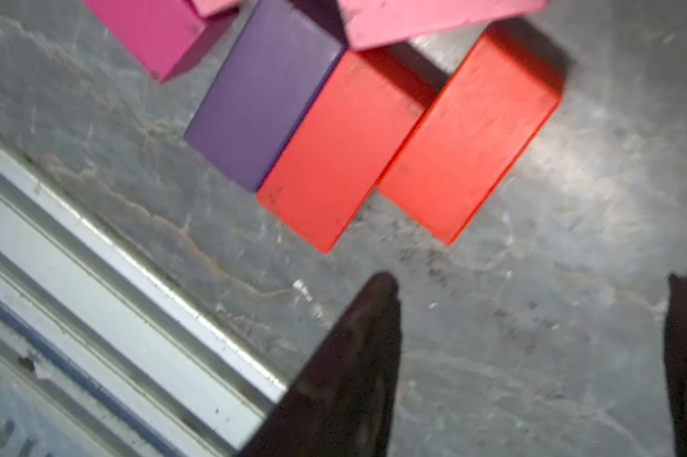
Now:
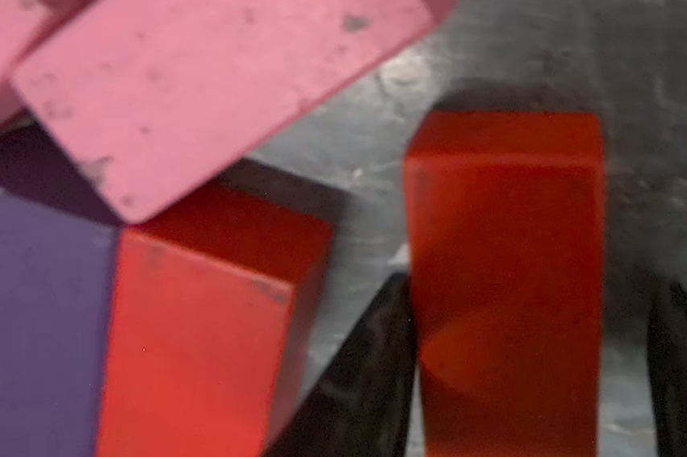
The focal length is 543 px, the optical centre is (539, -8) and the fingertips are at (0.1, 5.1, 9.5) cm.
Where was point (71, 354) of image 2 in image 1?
[288, 105]
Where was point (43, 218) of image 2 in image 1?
[307, 28]
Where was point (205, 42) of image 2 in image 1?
out of view
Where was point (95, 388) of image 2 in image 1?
[292, 128]
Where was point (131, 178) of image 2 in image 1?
[366, 25]
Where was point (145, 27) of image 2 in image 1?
out of view
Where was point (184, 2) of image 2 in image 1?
out of view
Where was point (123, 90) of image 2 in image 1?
out of view
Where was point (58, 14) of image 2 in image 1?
out of view
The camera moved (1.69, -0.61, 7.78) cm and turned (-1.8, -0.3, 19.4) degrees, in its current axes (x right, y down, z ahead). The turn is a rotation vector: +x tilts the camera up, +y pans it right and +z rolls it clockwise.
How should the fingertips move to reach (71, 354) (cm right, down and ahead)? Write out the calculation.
Match in image 1: (288, 105)
Lens distortion: small
With the camera's turn undone = (288, 105) rotated by (1.8, 0.3, -19.4) degrees = (342, 163)
Disparity in x = 342 − 71 = 271 px
Pixels from centre = 342 − 539 = -197 px
Depth = (focal length × move right − pixels from centre × move ahead) / disparity = (543 × 1.69 − (-197) × 7.78) / 271 = (917.67 − (-1532.66)) / 271 = 2450.33 / 271 = 9.0 cm
Right of the camera ≈ -7.8 cm
Down from the camera ≈ 5.7 cm
Offset = (right, down, depth) − fingertips = (-7.8, 5.7, 9.0) − (0.1, 5.1, 9.5) = (-7.9, 0.6, -0.5) cm
Between the fingers? no
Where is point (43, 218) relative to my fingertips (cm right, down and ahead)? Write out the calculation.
Match in image 1: (307, 28)
Lens distortion: small
With the camera's turn undone = (307, 28) rotated by (1.8, 0.3, -19.4) degrees = (333, 85)
Disparity in x = 333 − 43 = 290 px
Pixels from centre = 333 − 539 = -206 px
Depth = (focal length × move right − pixels from centre × move ahead) / disparity = (543 × 1.69 − (-206) × 7.78) / 290 = (917.67 − (-1602.68)) / 290 = 2520.35 / 290 = 8.7 cm
Right of the camera ≈ -8.0 cm
Down from the camera ≈ 3.4 cm
Offset = (right, down, depth) − fingertips = (-8.0, 3.4, 8.7) − (0.1, 5.1, 9.5) = (-8.1, -1.7, -0.8) cm
Between the fingers? no
